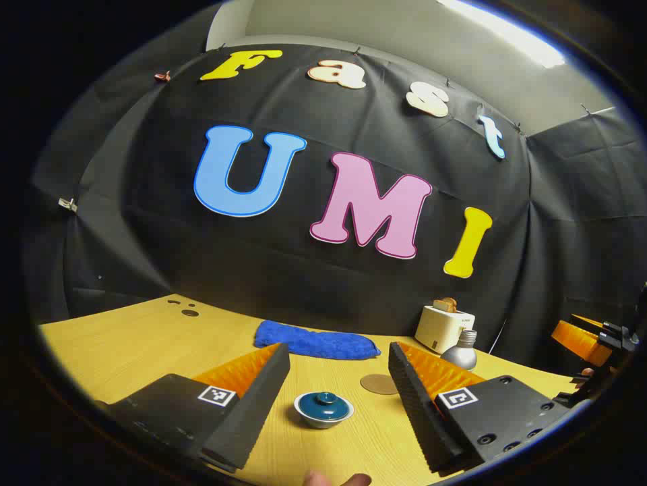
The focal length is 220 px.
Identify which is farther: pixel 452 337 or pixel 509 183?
pixel 509 183

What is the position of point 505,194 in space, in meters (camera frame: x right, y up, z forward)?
(0.824, 0.265, 0.719)

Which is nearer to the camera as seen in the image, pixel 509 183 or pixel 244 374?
pixel 244 374

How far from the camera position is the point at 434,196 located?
714 millimetres

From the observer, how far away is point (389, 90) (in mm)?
695

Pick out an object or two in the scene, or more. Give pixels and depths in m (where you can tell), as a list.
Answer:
- coaster [377,384]: 0.352 m
- teacup [323,410]: 0.187 m
- table [134,344]

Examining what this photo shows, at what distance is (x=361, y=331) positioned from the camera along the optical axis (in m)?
0.697

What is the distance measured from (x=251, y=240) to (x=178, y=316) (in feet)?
1.166

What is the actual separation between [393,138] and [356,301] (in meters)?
0.683

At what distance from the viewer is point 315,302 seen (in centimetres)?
68.3

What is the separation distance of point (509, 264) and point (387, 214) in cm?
66.4

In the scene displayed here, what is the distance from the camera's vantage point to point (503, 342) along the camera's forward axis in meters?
0.666

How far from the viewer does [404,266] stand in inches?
27.51

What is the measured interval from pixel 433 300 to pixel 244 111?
1.065 metres

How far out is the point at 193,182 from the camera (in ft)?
1.990

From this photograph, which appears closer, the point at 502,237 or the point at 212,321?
the point at 212,321

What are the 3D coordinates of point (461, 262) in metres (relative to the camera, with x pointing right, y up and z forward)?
(0.526, -0.085, 0.716)

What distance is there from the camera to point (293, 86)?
658 mm
